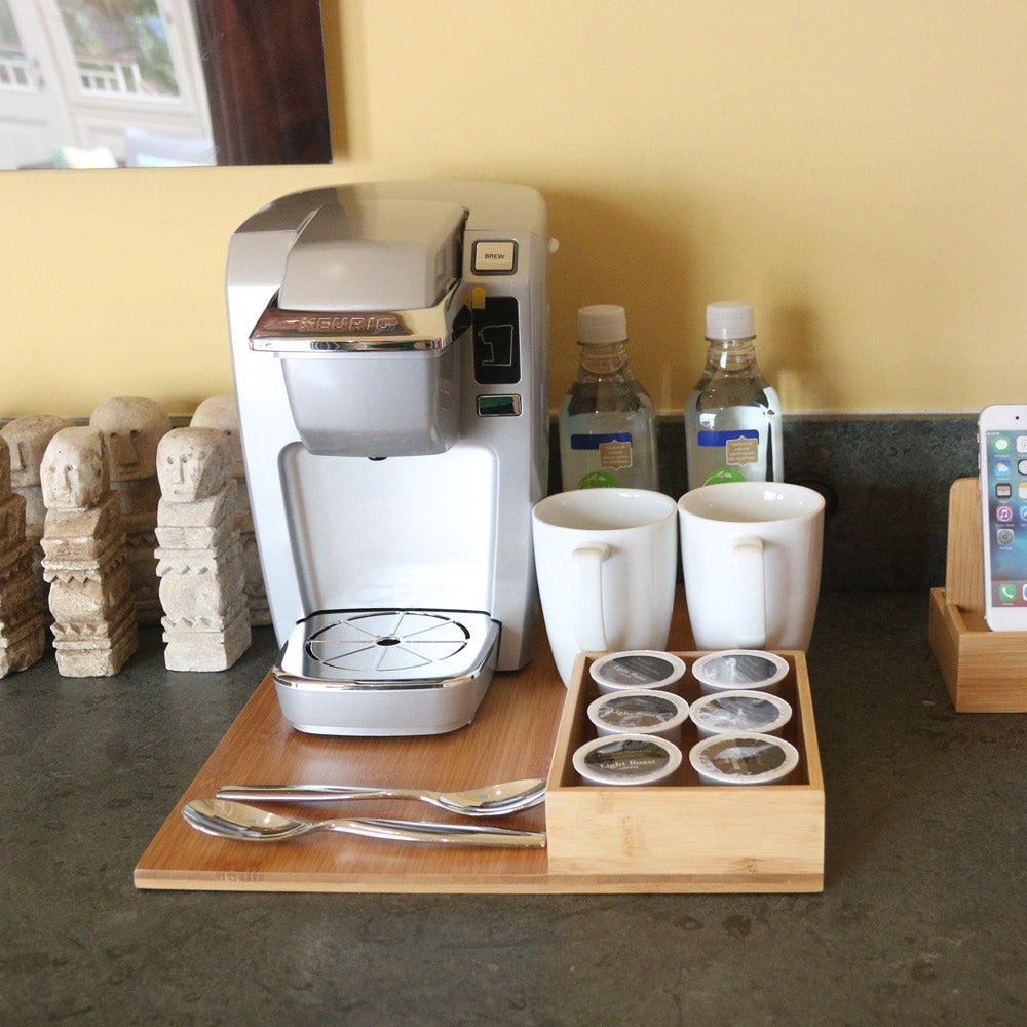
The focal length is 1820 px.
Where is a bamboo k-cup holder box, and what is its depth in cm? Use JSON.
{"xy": [689, 809], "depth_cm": 81.5}
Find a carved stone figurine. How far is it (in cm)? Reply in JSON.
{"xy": [85, 558], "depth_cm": 103.4}
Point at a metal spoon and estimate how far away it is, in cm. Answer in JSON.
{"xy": [293, 827], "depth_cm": 86.8}
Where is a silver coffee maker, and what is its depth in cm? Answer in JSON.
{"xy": [395, 441], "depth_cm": 90.0}
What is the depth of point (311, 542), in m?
1.00
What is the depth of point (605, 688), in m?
0.91
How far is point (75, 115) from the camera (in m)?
1.09
